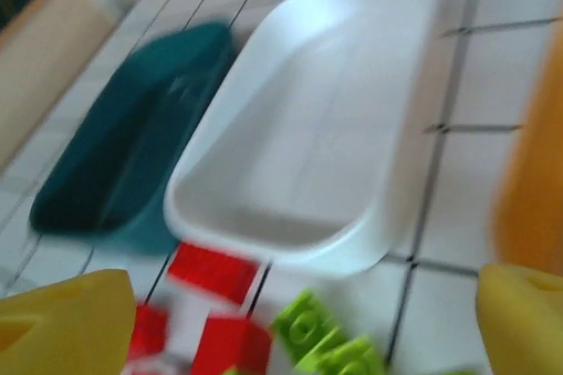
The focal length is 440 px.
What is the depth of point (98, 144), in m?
0.446
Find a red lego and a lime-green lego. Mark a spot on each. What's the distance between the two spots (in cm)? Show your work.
Red lego: pixel (235, 342), depth ≈ 24.9 cm
Lime-green lego: pixel (353, 366), depth ≈ 22.0 cm
Gap in the image plane ≈ 6.4 cm
Depth gap = 24.9 - 22.0 = 2.9 cm
Distance = √(gap in the image plane² + depth gap²) = √(6.4² + 2.9²) = 7.0 cm
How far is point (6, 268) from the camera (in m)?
0.464
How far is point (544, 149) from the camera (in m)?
0.221
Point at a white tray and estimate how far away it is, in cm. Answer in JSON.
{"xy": [291, 170], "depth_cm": 34.9}
